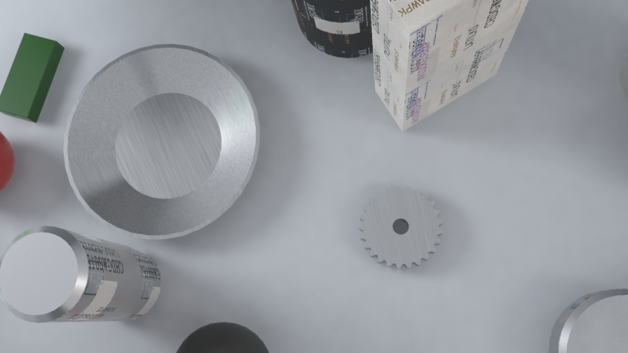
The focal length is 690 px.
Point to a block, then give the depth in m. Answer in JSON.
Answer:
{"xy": [30, 77], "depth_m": 0.534}

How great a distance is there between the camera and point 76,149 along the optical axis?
1.690 feet

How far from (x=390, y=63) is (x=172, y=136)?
193mm

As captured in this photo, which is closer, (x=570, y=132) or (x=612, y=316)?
(x=612, y=316)

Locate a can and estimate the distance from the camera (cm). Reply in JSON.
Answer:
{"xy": [76, 278], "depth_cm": 37.6}

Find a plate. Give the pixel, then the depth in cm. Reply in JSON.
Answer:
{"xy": [161, 141], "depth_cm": 52.5}

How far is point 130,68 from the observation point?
0.525 metres

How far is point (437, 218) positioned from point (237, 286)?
0.151 m

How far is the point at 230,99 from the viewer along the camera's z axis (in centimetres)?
51.5

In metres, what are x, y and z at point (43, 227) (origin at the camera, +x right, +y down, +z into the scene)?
(-0.151, 0.028, 0.388)

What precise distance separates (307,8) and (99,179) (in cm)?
20.1

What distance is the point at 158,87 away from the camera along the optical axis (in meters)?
0.531

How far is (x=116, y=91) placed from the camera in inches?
20.75

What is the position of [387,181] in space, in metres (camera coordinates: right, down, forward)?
(0.054, 0.004, 0.505)

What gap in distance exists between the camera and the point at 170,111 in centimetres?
52.9

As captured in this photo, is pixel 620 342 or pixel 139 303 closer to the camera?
pixel 620 342

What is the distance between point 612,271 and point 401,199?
0.151 m

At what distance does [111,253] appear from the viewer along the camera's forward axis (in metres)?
0.423

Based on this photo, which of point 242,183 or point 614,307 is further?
point 242,183

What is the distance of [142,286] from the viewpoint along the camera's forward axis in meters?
0.465
